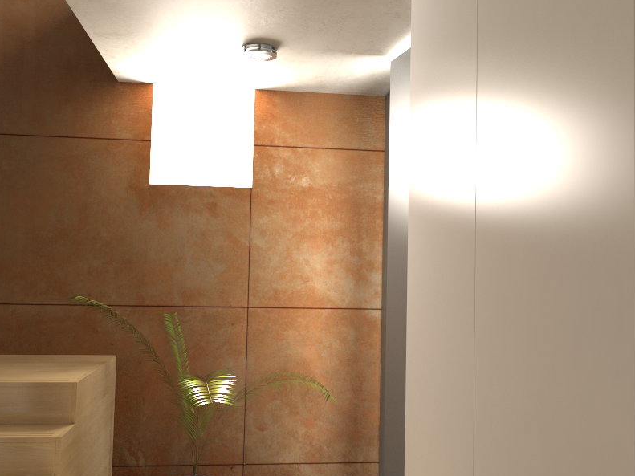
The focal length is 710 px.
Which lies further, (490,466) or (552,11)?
(490,466)

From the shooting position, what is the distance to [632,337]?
3.76 ft

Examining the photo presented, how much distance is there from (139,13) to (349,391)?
8.01 feet

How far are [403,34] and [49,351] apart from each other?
264 cm

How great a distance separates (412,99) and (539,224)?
1309mm

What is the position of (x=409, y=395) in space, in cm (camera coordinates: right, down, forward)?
(34, 59, 265)

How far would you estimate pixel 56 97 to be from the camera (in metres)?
4.18

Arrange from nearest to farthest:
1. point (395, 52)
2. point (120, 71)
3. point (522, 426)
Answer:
point (522, 426)
point (395, 52)
point (120, 71)

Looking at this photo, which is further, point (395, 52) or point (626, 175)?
point (395, 52)

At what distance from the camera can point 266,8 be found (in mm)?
2973

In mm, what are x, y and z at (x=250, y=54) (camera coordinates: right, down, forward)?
(-331, -901, 3504)

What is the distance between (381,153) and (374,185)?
0.21 meters

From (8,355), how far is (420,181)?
106 inches

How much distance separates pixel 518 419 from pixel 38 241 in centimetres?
329

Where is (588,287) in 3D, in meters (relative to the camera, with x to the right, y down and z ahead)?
(0.50, 0.09, 1.30)

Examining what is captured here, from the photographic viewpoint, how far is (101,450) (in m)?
3.78

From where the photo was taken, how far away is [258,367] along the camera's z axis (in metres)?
4.24

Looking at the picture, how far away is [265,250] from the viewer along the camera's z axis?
14.0ft

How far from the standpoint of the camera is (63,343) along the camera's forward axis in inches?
163

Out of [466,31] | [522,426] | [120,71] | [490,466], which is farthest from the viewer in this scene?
[120,71]

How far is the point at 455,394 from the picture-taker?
2.08 metres

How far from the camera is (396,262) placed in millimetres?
3403
